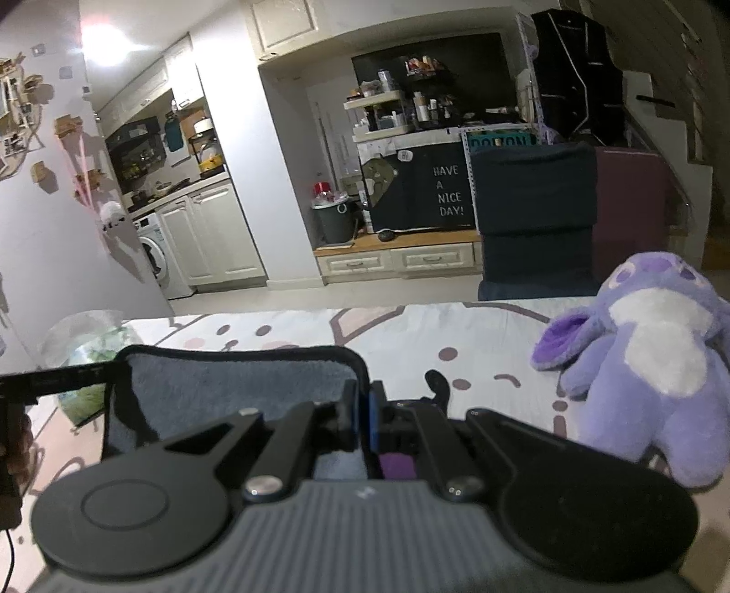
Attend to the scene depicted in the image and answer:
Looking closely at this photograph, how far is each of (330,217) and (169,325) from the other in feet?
5.29

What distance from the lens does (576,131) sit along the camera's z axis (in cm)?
126.0

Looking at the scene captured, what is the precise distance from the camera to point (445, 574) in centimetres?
3.6

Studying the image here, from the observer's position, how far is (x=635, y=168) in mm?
1077

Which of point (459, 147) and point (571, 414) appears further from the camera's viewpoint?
point (459, 147)

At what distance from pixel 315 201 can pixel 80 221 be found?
1.48m

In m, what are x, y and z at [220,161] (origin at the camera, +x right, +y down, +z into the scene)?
(-1.006, -1.030, 2.041)

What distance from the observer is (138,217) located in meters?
2.44

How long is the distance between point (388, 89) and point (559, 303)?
172.5cm

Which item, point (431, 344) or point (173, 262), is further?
point (173, 262)

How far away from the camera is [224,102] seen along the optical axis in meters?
1.69

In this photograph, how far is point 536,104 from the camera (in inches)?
50.47

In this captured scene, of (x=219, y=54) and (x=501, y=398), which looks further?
(x=219, y=54)

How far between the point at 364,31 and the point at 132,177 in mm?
2799

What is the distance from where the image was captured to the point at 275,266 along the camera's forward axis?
7.644 feet

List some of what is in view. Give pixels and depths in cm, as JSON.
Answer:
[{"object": "purple plush", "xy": [648, 365], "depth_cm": 17.7}, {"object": "grey towel", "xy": [237, 379], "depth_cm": 18.5}]

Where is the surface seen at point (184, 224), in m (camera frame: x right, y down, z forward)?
(-1.434, -0.676, 2.349)

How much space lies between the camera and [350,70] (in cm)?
182.4
